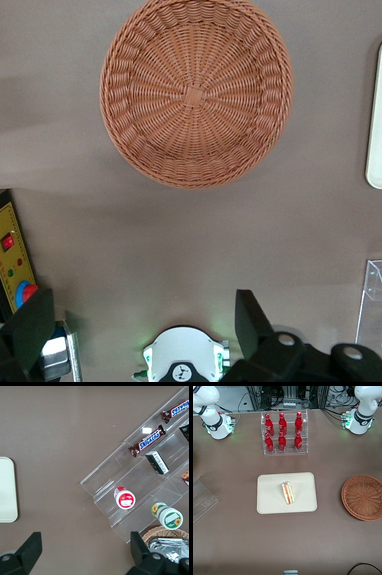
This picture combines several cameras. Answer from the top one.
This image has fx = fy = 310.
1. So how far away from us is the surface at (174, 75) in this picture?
50.2 cm.
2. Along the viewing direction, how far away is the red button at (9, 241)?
55.8 cm.
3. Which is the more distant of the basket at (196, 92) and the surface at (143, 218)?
The surface at (143, 218).
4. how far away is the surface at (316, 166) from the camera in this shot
57.6 cm.
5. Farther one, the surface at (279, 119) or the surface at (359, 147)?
The surface at (359, 147).
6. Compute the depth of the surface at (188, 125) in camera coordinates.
52.9 cm.
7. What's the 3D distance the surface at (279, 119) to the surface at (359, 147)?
18.3 cm.
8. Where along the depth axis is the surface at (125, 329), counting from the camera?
70.2 cm.
